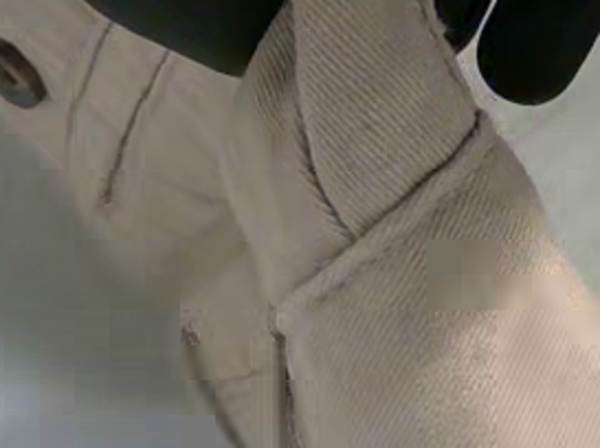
Can you tell how far the surface at column 58, row 334 is from the camera?
=> ~32.0 centimetres
How far does the surface at column 53, row 332 lie from the point of view of this shot?
=> ~32.1 centimetres
Give the depth of the surface at column 592, row 113 relative to the camera.
=> ~54.4 centimetres
Where along the depth axis is the surface at column 45, row 438, counting from the camera?
=> ~28.6 centimetres
From where this photo was taken, how far away is the surface at column 7, row 301?
=> ~31.5 centimetres
